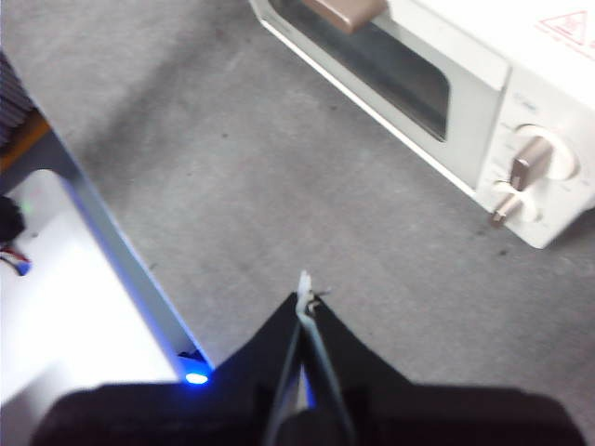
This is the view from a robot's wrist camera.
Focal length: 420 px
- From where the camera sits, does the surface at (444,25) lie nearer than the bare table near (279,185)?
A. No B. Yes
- B.
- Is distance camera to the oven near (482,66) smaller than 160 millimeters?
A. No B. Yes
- A.
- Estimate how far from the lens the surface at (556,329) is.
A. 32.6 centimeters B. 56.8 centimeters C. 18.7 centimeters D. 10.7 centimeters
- A.
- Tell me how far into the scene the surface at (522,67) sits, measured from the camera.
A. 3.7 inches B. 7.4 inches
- B.
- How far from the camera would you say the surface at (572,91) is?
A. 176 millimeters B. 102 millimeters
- A.
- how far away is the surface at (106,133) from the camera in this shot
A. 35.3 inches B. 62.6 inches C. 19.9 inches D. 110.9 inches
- C.
